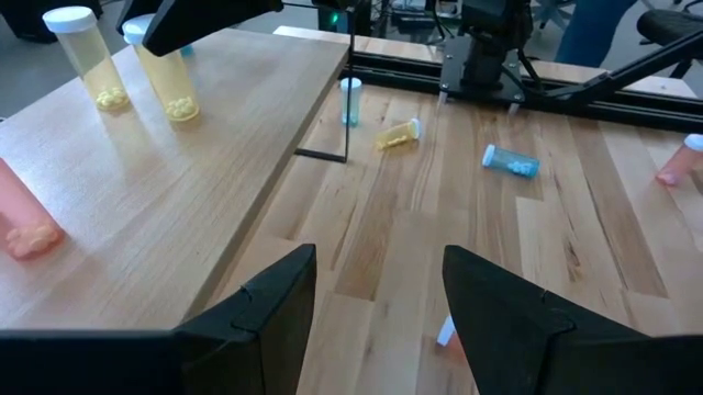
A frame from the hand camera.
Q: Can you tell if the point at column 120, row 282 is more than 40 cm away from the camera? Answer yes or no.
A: no
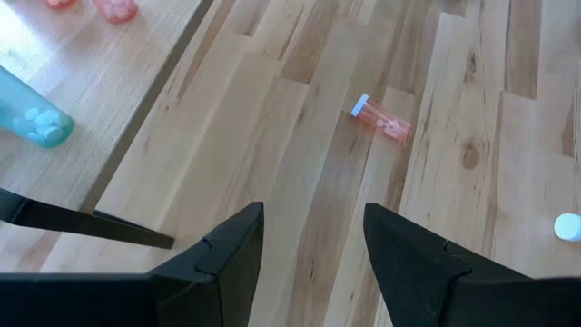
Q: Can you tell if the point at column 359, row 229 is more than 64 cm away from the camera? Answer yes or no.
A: no
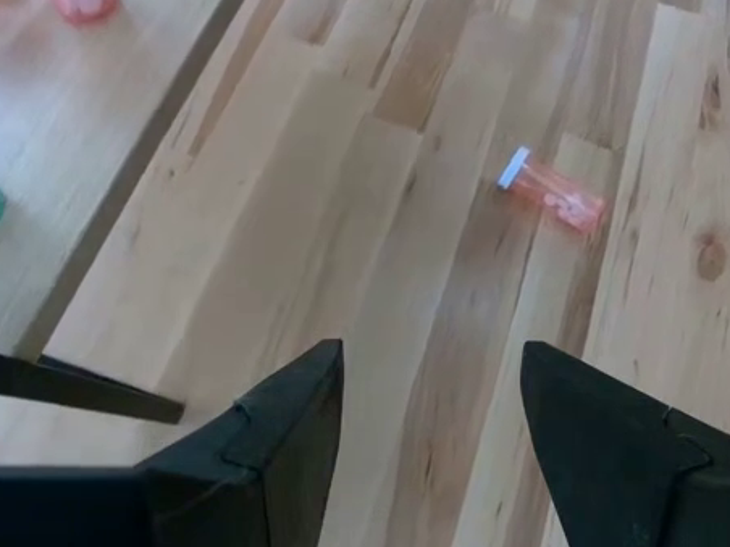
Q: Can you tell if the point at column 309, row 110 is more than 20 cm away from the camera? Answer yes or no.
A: yes
